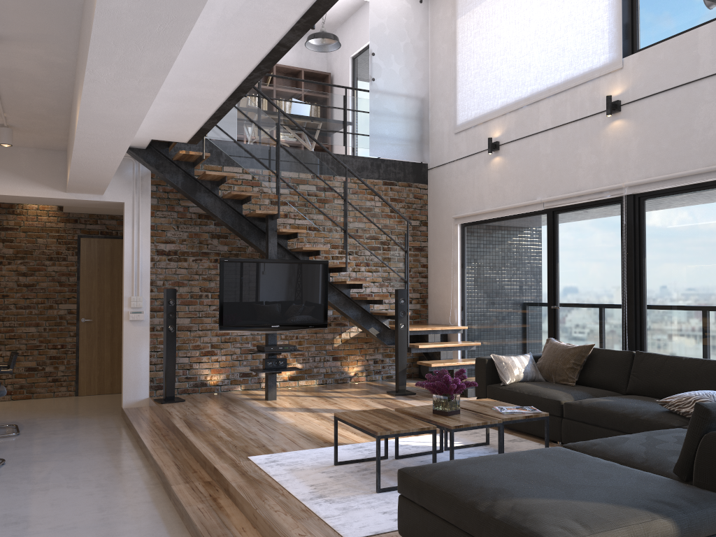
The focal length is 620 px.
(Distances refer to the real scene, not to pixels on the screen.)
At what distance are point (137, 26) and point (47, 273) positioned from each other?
6.46 meters

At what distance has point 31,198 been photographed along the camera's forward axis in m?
6.58

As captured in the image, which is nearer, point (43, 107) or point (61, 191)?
point (43, 107)

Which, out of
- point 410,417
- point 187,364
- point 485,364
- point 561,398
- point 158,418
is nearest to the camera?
point 410,417

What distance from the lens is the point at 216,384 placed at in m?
7.23

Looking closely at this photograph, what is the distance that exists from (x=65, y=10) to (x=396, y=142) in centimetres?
543

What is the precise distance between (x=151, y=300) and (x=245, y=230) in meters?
1.31

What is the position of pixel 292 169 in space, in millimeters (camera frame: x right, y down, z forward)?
(-704, -1168, 6674)

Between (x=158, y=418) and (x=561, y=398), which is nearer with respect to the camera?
(x=561, y=398)

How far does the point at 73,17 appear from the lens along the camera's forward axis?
339 cm

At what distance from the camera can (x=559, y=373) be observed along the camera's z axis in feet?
17.6

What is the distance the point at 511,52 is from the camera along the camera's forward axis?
703cm

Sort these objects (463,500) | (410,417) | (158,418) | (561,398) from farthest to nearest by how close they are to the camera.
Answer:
(158,418)
(561,398)
(410,417)
(463,500)

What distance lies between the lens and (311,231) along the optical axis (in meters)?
7.80

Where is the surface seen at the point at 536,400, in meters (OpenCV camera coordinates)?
(1.41, 0.96, 4.88)

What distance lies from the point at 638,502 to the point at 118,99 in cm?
318

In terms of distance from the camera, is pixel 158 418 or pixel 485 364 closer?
pixel 485 364

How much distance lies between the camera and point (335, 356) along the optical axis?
25.9 ft

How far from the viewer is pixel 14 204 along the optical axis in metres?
7.89

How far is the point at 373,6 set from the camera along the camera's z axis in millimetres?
8192

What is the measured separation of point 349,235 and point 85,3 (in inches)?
166

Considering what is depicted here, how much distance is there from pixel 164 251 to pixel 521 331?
13.5 ft

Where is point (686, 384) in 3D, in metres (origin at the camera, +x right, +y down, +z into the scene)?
(2.37, 0.77, 4.47)
